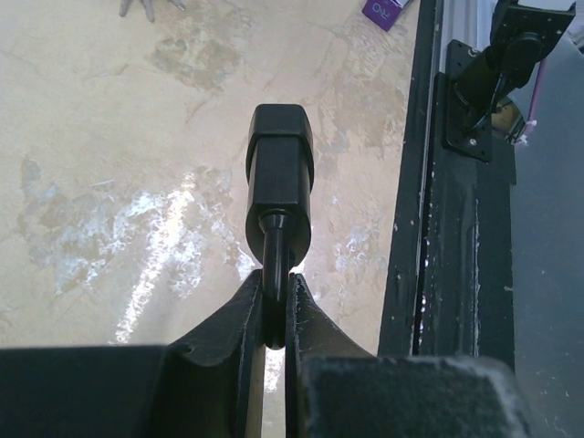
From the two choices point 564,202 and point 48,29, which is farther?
point 564,202

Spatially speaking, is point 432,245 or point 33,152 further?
point 432,245

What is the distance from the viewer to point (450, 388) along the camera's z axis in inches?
1.23

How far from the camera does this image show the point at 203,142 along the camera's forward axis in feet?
1.126

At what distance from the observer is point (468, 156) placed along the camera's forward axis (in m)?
0.445

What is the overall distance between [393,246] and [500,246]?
5.45 inches

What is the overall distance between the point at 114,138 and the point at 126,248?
104 mm

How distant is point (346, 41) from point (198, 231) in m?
0.322

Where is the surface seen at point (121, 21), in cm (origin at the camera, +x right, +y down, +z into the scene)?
(-18.1, -20.6, 36.2)

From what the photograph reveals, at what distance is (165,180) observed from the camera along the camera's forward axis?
0.318 metres

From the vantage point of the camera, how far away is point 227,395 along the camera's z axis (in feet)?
0.209

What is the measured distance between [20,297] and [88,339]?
5.7cm

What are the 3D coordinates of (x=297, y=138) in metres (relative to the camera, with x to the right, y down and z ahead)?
(0.000, -0.032, 0.136)

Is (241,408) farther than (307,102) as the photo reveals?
No

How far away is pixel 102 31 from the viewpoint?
351mm

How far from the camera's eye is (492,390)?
0.031 metres

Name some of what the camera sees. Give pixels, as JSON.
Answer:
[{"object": "purple card", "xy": [387, 9]}]

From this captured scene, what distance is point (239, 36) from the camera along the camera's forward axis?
405 millimetres
